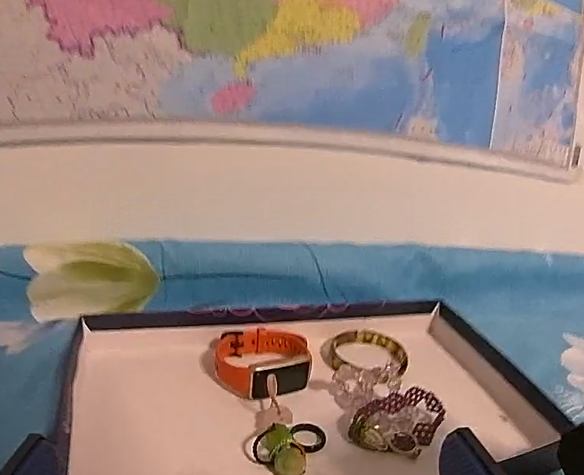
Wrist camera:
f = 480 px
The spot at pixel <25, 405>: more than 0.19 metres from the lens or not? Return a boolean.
True
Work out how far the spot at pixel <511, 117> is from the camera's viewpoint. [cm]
Looks like 48.0 centimetres.
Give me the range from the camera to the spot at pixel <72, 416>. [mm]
Around 243 millimetres.
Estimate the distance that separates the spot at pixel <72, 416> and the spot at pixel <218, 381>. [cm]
I get 10.1 centimetres.
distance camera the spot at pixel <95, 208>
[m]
0.403 metres or so.
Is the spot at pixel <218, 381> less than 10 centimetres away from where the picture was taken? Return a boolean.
False
